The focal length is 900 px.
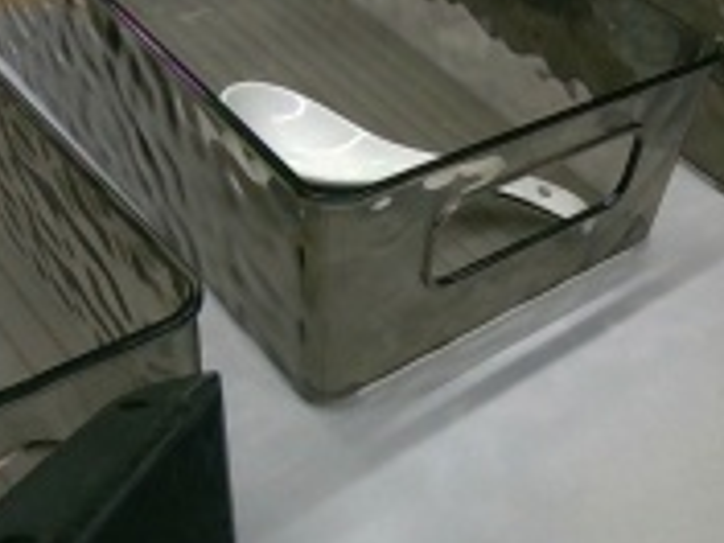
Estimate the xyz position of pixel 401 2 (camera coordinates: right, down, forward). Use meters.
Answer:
(0.019, -0.117, 0.403)

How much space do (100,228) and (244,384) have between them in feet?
0.22

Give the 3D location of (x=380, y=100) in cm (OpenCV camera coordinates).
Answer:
(0.9, -6.9, 37.5)

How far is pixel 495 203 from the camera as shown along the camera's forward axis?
1.073 ft

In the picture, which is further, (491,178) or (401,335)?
(401,335)

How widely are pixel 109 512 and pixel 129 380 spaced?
108 millimetres

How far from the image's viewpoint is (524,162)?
239 mm

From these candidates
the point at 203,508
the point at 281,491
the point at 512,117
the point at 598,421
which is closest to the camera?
the point at 203,508

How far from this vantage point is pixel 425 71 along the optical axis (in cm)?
39.3

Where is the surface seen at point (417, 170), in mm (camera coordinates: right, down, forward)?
(14, -24, 216)

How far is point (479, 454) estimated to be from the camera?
24.9cm

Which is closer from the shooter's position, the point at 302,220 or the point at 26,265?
the point at 302,220

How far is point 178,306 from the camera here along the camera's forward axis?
0.594 ft

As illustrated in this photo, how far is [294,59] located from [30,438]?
9.97 inches

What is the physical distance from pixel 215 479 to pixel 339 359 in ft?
0.51

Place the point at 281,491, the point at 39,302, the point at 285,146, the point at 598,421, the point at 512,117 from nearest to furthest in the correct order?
1. the point at 281,491
2. the point at 598,421
3. the point at 39,302
4. the point at 285,146
5. the point at 512,117

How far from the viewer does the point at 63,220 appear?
24.1cm

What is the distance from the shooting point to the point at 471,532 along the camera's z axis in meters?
0.23

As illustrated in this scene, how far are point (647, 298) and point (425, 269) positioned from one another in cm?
9.9

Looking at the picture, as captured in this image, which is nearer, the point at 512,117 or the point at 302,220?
the point at 302,220

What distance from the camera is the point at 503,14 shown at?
1.155ft

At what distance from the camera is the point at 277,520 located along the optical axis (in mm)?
231

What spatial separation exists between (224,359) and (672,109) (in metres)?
0.16
